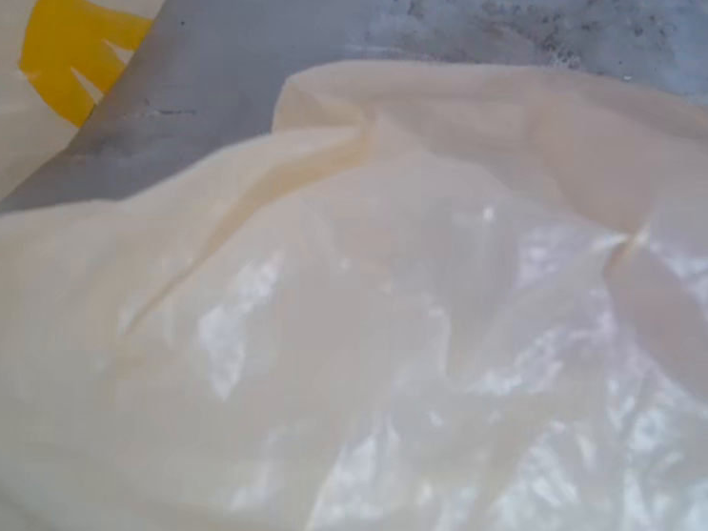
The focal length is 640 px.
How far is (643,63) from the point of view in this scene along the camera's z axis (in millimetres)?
259

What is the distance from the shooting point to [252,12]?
0.251m

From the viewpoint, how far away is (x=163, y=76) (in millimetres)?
237

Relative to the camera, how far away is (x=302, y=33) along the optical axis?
0.249 m

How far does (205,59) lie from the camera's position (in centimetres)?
24.2

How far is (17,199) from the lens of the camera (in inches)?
8.49

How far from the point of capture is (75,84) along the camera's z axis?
0.679 ft
